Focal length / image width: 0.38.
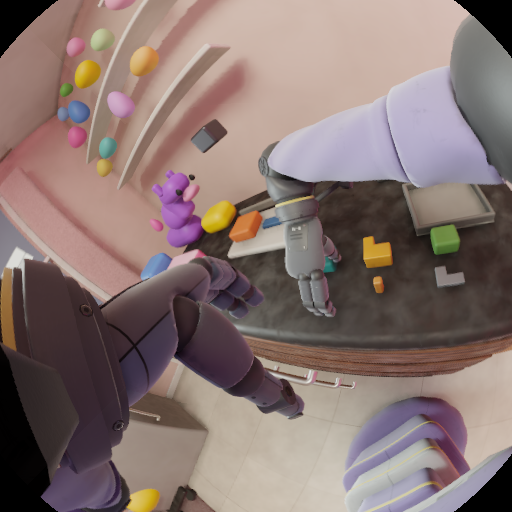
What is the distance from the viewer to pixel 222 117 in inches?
33.66

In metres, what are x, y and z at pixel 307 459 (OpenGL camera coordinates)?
(0.283, -1.117, -0.622)

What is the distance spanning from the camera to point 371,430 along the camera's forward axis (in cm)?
46.9

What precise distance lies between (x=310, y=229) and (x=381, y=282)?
0.451 ft

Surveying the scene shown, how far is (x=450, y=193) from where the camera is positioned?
24.4cm

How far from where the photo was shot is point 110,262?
1.231 meters

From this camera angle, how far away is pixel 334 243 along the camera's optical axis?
0.399 meters

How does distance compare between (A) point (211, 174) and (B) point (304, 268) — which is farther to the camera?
(A) point (211, 174)

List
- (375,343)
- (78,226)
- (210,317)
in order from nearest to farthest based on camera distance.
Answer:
1. (210,317)
2. (375,343)
3. (78,226)

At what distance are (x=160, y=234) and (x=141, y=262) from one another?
34.8 cm

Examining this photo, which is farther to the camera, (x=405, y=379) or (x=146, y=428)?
(x=146, y=428)

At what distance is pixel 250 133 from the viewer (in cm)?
90.3

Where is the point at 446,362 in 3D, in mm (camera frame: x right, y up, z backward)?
(475, -266, -264)

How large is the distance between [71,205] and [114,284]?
84.0cm

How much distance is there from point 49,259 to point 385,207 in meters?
2.014

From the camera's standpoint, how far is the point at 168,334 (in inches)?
2.15

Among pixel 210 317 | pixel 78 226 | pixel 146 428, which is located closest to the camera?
pixel 210 317

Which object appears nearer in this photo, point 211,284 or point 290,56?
point 211,284

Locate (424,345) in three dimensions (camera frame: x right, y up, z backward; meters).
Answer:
(0.239, -0.127, -0.182)

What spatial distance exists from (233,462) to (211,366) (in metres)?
1.562

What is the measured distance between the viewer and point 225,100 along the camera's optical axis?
0.765 m

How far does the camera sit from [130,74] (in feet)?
2.079

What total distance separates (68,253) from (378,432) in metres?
2.091
